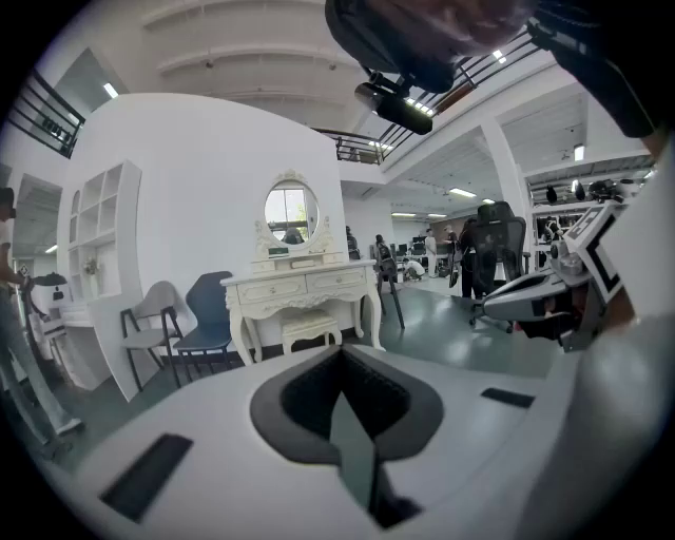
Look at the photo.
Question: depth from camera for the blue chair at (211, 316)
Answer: 93.8cm.

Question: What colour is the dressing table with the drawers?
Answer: Cream white

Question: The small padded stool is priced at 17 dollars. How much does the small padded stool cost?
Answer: 17 dollars

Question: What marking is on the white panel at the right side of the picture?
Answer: It has bold black angular lines on a white background.

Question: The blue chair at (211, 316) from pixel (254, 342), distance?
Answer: 37.2cm.

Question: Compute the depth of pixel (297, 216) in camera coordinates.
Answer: 118.3cm.

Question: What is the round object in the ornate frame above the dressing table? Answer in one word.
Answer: Mirror

